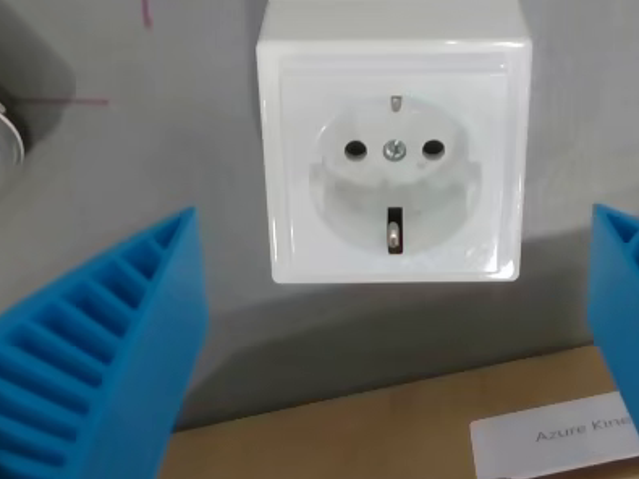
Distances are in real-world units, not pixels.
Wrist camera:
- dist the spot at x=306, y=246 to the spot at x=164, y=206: 2.7 inches.
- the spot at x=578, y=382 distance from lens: 11.1 inches.
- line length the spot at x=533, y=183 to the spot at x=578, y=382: 2.4 inches.
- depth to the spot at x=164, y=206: 11.3 inches.
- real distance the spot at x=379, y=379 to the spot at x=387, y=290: 1.3 inches.
